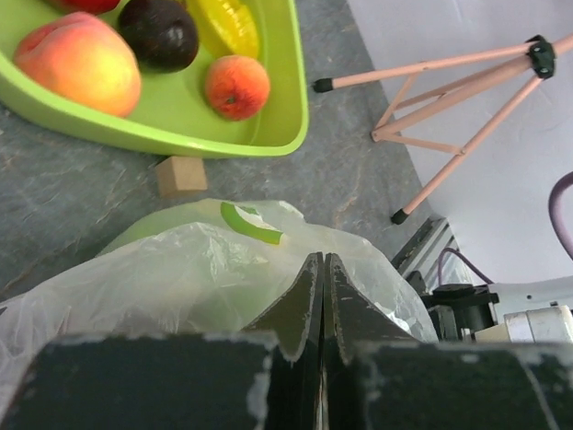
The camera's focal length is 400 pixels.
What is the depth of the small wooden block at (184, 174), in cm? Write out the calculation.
True span ≈ 4.0 cm
Edge pixels: (158, 180), (204, 170)
Span in the image = √((204 − 158)² + (180 − 170)²) = 47 px
Distance from the camera = focal length × true span ÷ span in the image = 400 × 4.0 ÷ 47 = 34.0 cm
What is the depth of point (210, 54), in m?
0.422
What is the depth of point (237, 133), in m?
0.426
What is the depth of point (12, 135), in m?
0.274
